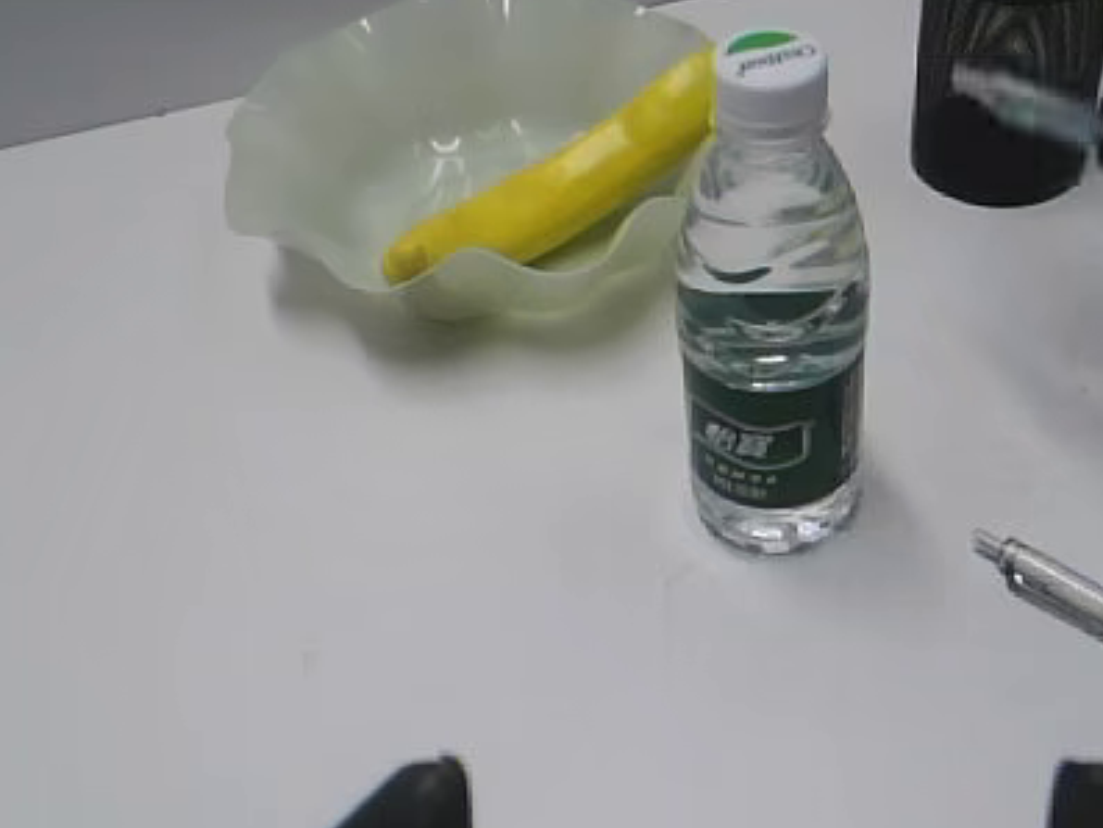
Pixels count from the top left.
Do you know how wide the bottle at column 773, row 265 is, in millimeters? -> 54 mm
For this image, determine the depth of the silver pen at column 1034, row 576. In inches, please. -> 17 in
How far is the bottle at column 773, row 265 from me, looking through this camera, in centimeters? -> 37 cm
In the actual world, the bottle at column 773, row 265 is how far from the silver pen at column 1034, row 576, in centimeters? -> 14 cm
